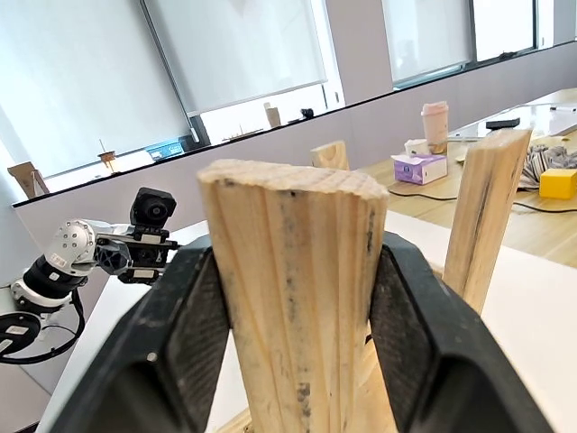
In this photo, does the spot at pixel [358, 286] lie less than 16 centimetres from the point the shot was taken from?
yep
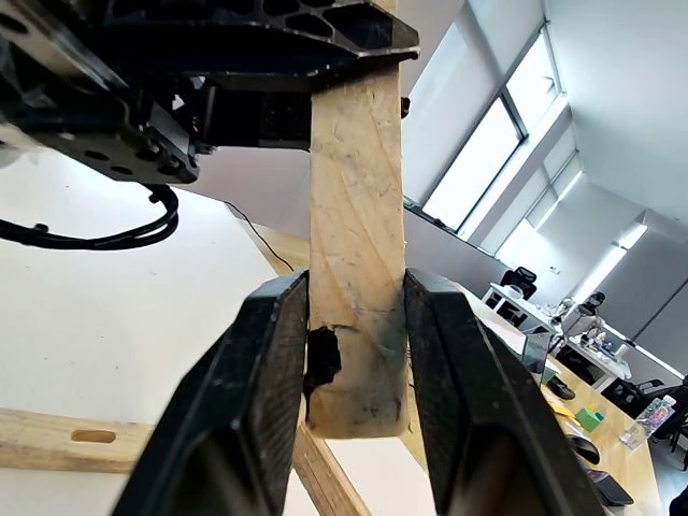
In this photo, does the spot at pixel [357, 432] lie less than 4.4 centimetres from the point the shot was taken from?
nope
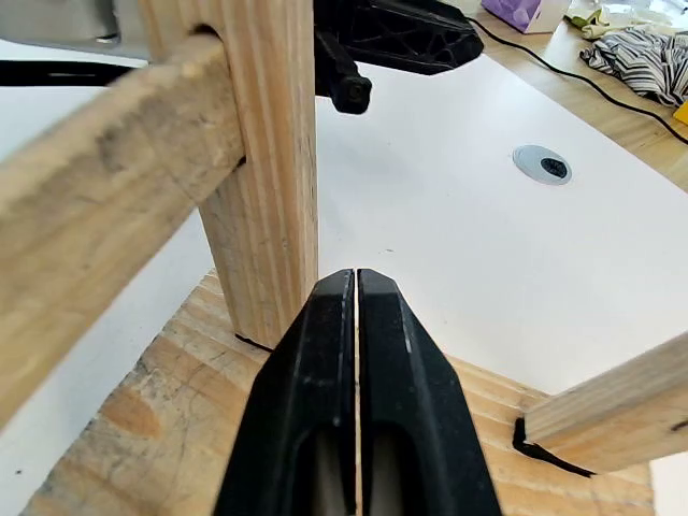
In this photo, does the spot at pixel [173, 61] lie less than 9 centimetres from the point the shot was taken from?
yep
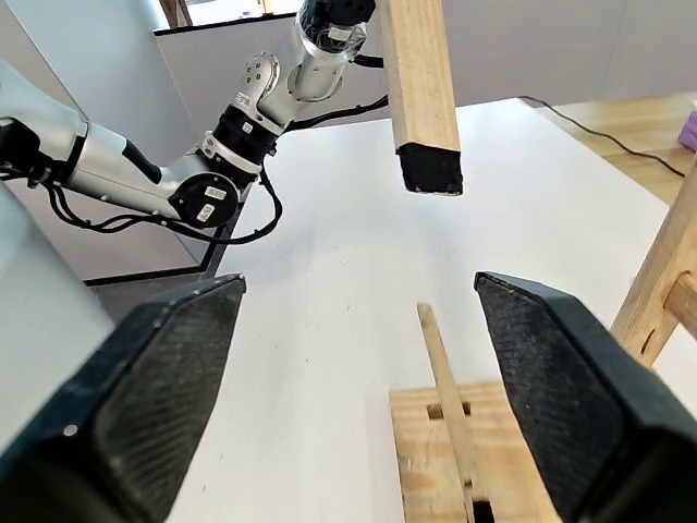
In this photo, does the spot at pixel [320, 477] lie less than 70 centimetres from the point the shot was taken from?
yep
